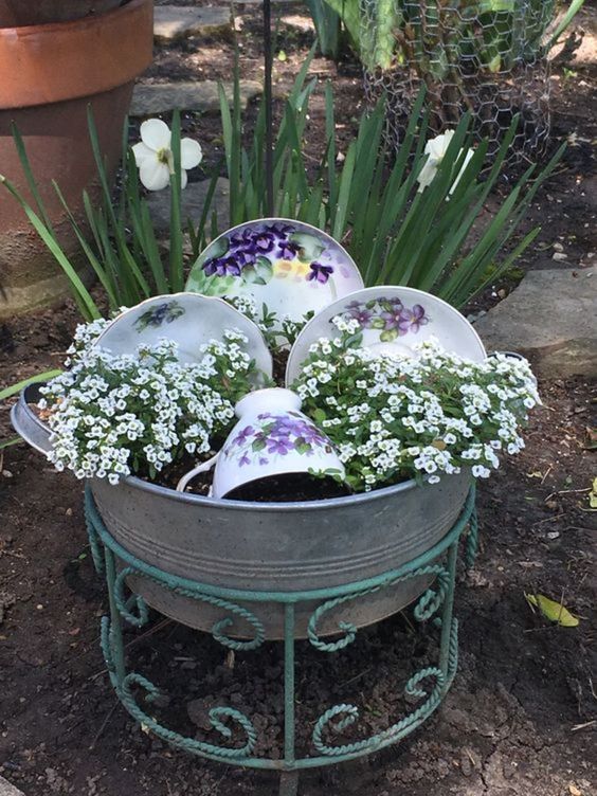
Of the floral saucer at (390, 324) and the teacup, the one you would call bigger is the floral saucer.
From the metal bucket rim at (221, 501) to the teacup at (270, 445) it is 6.8 centimeters.
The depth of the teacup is 108.9 centimeters.
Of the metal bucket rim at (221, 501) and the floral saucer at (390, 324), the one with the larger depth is the floral saucer.
